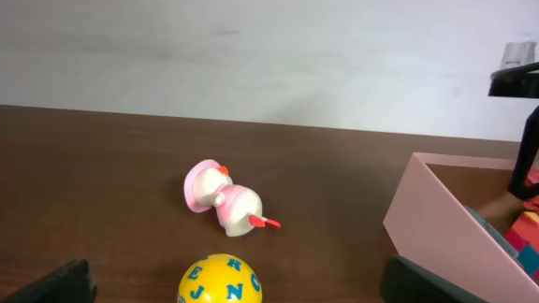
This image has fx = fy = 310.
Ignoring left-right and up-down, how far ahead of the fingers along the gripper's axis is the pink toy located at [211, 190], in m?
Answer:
Along where the gripper points, the separation between its tips and the pink toy located at [211, 190] is 0.232 metres.
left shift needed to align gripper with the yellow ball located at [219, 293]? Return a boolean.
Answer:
true
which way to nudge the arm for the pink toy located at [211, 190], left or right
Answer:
To center on the pink toy located at [211, 190], the arm must translate left.
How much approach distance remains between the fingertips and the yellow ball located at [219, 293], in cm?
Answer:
Ignoring sideways offset, the yellow ball located at [219, 293] is ahead of the fingertips along the gripper's axis by 8.5 centimetres.
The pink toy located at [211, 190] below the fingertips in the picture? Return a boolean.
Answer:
False.
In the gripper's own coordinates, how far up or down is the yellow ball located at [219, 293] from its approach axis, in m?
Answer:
The TCP, moving up or down in the end effector's frame to center on the yellow ball located at [219, 293], needs to go 0.106 metres down.
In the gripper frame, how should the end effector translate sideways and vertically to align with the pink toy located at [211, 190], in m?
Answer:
The in-plane displacement from the gripper axis to the pink toy located at [211, 190] amounts to 0.033 metres left and 0.107 metres down.
